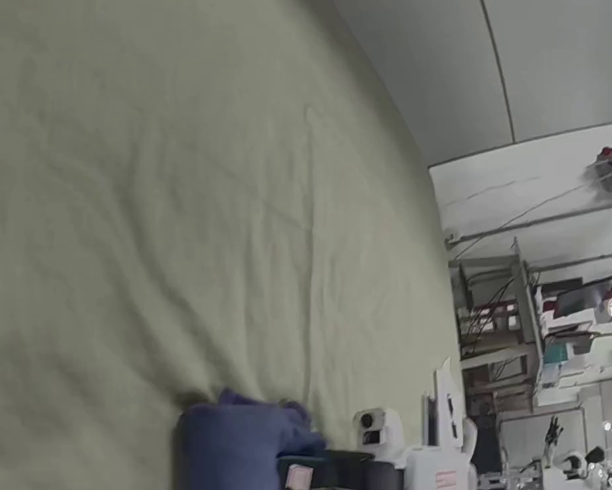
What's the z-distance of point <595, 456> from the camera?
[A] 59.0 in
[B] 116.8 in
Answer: [B]
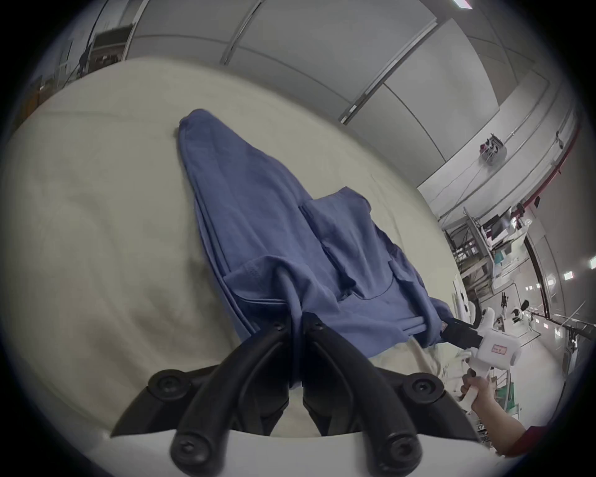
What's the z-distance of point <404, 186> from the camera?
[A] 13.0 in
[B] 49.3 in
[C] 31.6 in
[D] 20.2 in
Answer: [C]
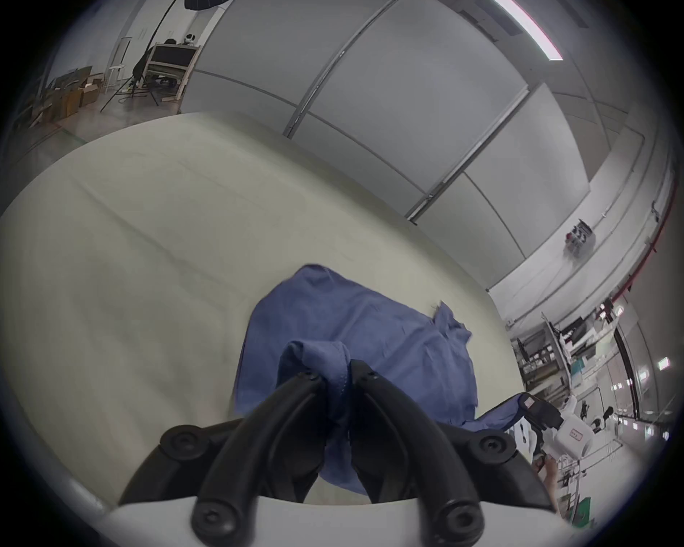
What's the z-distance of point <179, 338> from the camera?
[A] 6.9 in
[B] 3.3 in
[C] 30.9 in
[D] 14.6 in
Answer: [A]
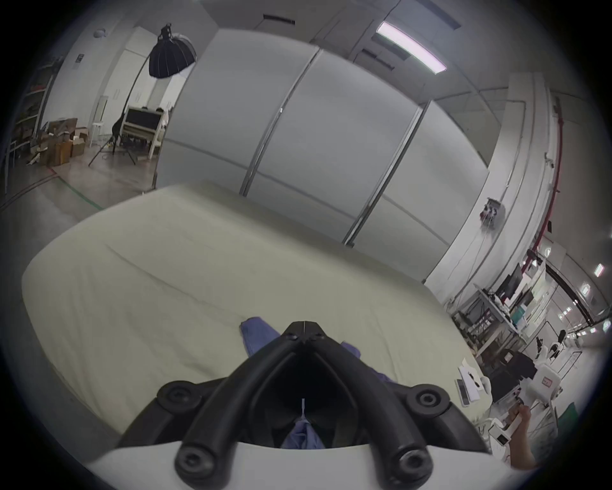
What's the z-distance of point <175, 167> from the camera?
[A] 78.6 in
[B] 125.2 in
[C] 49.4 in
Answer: [C]
